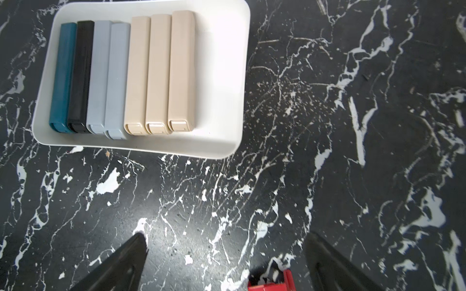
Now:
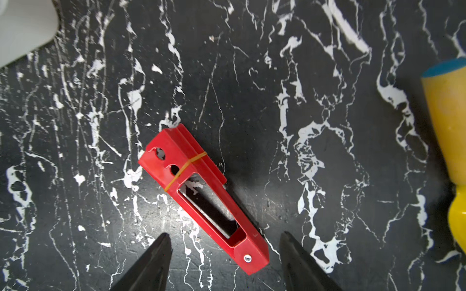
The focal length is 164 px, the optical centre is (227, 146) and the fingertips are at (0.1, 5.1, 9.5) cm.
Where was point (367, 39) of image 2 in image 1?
out of view
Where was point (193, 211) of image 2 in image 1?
out of view
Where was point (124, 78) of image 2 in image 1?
[261, 209]
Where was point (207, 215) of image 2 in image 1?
out of view
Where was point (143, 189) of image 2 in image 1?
out of view
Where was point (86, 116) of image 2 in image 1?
[219, 218]
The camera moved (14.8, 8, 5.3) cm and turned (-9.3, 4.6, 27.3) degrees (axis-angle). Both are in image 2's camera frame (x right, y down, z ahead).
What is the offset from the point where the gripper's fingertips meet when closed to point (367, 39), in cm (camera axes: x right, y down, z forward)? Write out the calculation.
Match in image 1: out of view, so can't triangulate
Depth by eye ≈ 14.7 cm
Right of the camera ≈ 12.6 cm
Down from the camera ≈ -9.0 cm
From the fingertips = (right, down, depth) - fingertips = (12.6, -9.0, 14.7) - (0.1, 5.1, 9.5) = (12.5, -14.1, 5.2) cm
Between the fingers? no
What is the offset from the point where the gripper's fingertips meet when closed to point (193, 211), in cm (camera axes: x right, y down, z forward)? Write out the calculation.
Match in image 1: out of view, so can't triangulate
Depth by eye ≈ 14.6 cm
Right of the camera ≈ -3.0 cm
Down from the camera ≈ 5.4 cm
From the fingertips = (right, down, depth) - fingertips = (-3.0, 5.4, 14.6) - (0.1, 5.1, 9.5) = (-3.1, 0.3, 5.1) cm
Between the fingers? no
